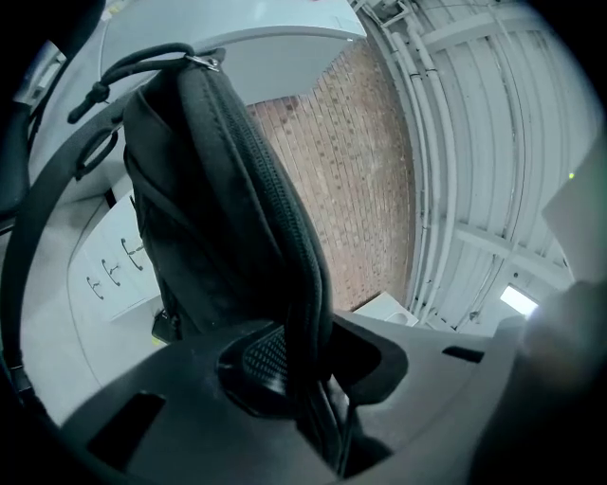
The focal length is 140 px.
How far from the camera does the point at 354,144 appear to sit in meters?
0.955

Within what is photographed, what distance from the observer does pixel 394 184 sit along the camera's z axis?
1208 mm

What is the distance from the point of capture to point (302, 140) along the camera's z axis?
841 millimetres

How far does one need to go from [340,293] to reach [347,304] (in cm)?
26.9

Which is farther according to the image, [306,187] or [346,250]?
[346,250]

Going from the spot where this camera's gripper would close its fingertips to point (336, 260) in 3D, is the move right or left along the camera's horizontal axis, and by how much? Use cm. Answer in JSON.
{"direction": "right", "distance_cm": 28.2}

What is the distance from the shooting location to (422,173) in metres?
1.241

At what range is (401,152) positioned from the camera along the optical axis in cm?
111.2

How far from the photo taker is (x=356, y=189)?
1099mm

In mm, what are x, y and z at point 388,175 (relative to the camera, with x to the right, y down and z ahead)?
(776, -604, 1153)

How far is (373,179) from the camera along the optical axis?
1.116 metres

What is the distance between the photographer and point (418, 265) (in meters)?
1.712

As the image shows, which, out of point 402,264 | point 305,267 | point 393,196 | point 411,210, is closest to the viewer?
point 305,267

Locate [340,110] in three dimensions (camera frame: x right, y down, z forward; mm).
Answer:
(261, -963, 824)

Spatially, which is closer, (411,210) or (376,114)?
(376,114)

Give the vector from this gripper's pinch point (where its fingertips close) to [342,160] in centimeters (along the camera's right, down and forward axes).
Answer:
(27.9, -65.7, 86.6)

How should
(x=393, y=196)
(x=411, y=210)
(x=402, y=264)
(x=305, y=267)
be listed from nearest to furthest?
(x=305, y=267) < (x=393, y=196) < (x=411, y=210) < (x=402, y=264)

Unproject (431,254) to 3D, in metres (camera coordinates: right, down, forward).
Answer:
(1.562, 0.168, 1.433)

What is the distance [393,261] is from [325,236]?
1077mm

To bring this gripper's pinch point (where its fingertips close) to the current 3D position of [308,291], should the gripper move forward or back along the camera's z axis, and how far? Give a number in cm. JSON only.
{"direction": "back", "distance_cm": 3.0}

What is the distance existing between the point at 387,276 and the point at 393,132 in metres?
1.629

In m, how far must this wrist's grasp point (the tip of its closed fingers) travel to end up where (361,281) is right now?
1.612

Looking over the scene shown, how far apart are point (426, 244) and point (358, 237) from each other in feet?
3.494

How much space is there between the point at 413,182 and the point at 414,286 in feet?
5.356

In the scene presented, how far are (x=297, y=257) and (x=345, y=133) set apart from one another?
1.201 m

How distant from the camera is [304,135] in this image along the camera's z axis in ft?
2.738
